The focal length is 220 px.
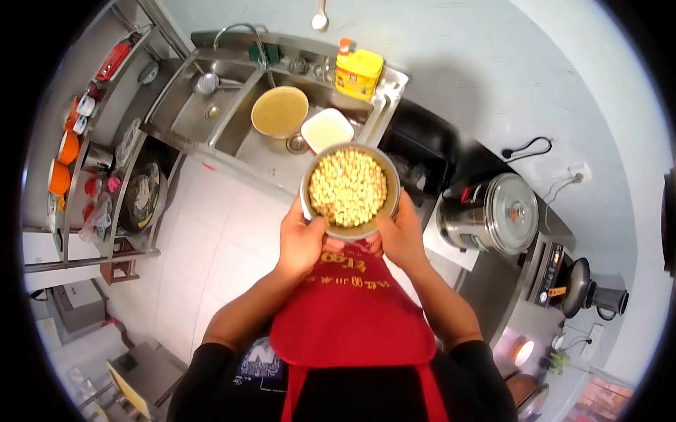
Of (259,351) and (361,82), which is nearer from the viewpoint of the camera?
(259,351)

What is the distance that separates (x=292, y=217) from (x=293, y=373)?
0.223 m

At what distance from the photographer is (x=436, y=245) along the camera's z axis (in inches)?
50.44

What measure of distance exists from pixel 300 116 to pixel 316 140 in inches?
5.07

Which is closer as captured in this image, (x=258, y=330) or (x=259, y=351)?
(x=259, y=351)

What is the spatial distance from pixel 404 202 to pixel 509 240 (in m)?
0.746

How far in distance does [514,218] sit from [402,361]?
0.879 metres

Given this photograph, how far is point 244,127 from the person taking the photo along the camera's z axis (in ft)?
2.662

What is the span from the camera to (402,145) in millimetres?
1192

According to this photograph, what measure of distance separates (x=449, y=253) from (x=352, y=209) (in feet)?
3.559

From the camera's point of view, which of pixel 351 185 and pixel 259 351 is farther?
pixel 351 185

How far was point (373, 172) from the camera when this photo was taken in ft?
1.228

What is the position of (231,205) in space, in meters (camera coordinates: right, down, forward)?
(-0.857, -0.123, 1.393)

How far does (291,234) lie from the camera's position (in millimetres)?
311

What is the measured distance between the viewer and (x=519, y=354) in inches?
28.98

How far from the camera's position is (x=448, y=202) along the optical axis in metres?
1.224

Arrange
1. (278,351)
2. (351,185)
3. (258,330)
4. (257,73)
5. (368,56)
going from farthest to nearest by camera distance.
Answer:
(257,73), (368,56), (351,185), (258,330), (278,351)

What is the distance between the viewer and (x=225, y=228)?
140.2 centimetres

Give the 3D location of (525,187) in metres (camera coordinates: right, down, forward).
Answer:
(0.845, -0.168, 0.776)

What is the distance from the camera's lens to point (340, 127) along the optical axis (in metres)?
0.844

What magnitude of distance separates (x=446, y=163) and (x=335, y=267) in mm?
977

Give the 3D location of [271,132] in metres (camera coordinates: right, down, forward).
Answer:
(-0.336, -0.389, 0.830)

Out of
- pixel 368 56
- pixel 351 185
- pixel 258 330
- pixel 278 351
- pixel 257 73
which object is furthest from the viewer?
pixel 257 73
